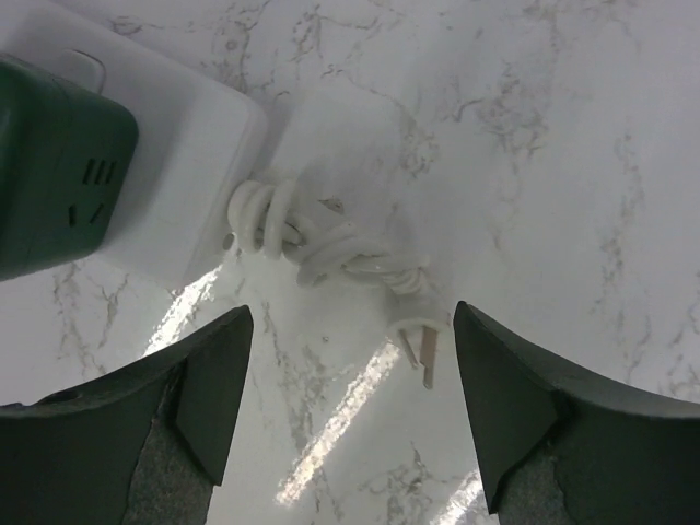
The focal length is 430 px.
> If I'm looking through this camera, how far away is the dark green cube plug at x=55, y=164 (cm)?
11.6 centimeters or so.
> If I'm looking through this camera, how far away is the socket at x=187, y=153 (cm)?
15.6 centimeters or so.
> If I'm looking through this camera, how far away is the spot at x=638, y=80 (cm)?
18.6 centimeters or so.
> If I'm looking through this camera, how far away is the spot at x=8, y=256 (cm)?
11.2 centimeters or so.
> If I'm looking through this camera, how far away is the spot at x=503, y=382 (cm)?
9.9 centimeters or so.
